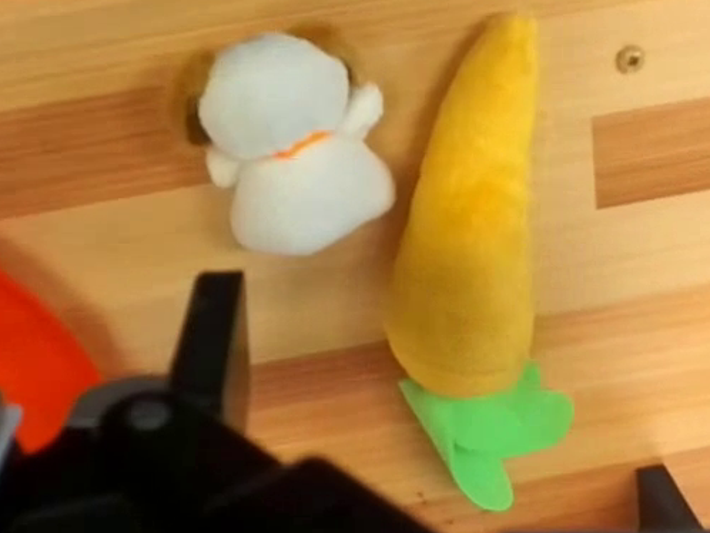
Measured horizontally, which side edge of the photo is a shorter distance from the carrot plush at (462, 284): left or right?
right

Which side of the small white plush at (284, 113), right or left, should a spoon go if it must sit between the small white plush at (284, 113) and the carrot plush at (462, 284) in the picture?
right

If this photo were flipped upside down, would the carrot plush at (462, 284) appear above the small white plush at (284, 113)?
yes

